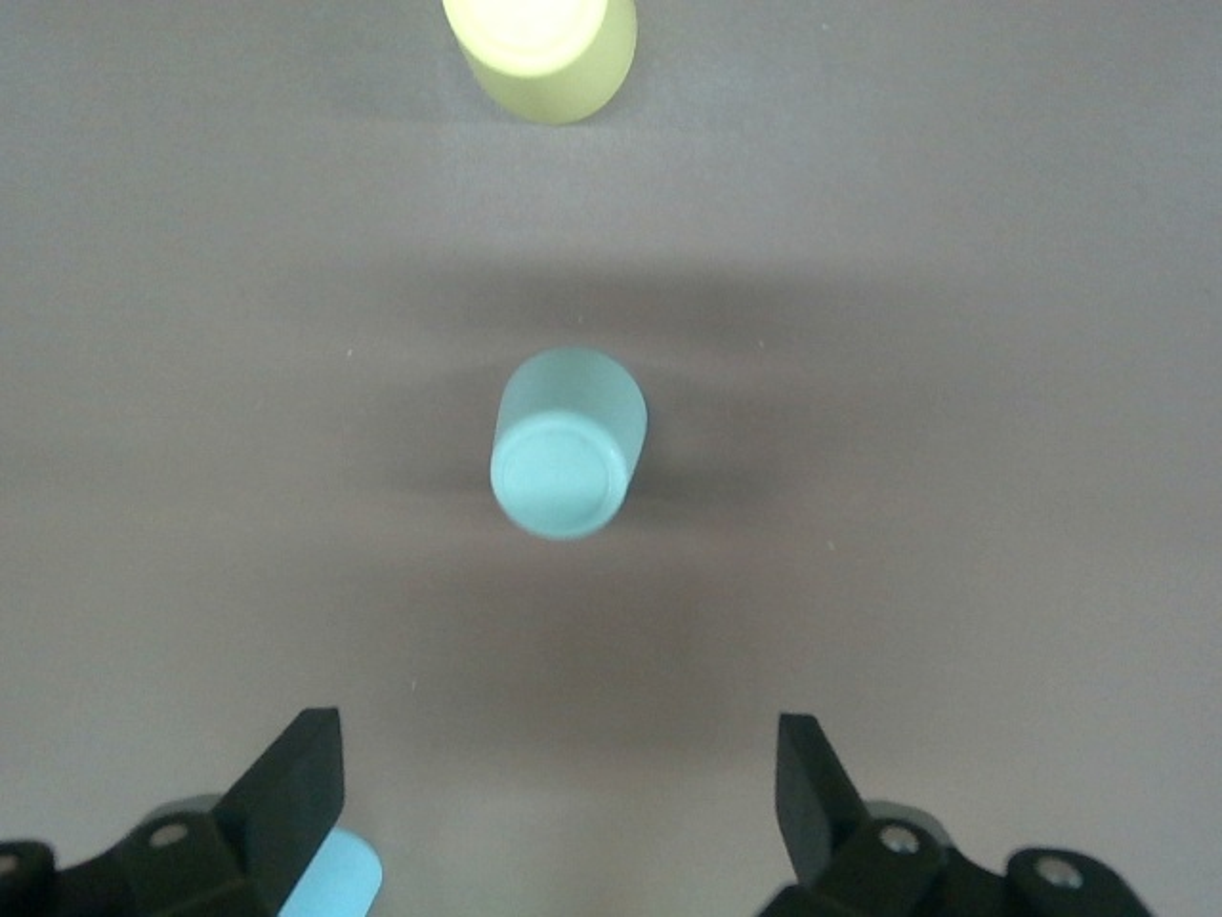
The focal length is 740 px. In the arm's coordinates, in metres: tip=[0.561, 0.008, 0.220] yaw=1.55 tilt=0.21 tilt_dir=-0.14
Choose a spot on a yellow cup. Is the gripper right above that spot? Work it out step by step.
Yellow cup: pixel (554, 58)
Where the gripper would land: (594, 493)
Offset right in the picture: about -0.010 m
Offset up in the picture: about 0.159 m
Picture right, in the arm's axes = (cos(yaw), sin(yaw)) = (cos(1.55), sin(1.55)) = (0.021, 1.000)
Picture up, in the arm's axes = (-sin(yaw), cos(yaw)) = (-1.000, 0.021)
Move = offset right * picture right + offset up * picture up = -0.010 * (0.021, 1.000) + 0.159 * (-1.000, 0.021) = (-0.159, -0.007) m
New position = tip + move = (0.561, 0.008) + (-0.159, -0.007) = (0.402, 0.001) m
Length of the move = sqrt((-0.159)^2 + (-0.007)^2) = 0.159 m
Lined up (within 0.02 m)? 0.159 >= 0.02, so no
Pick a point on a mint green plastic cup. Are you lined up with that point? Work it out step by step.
Mint green plastic cup: pixel (575, 419)
Where the gripper would land: (594, 493)
Offset right in the picture: about -0.008 m
Offset up in the picture: about 0.030 m
Picture right, in the arm's axes = (cos(yaw), sin(yaw)) = (cos(1.55), sin(1.55)) = (0.021, 1.000)
Picture up, in the arm's axes = (-sin(yaw), cos(yaw)) = (-1.000, 0.021)
Move = offset right * picture right + offset up * picture up = -0.008 * (0.021, 1.000) + 0.030 * (-1.000, 0.021) = (-0.030, -0.007) m
New position = tip + move = (0.561, 0.008) + (-0.030, -0.007) = (0.531, 0.001) m
Length of the move = sqrt((-0.030)^2 + (-0.007)^2) = 0.031 m
Lined up (within 0.02 m)? 0.031 >= 0.02, so no
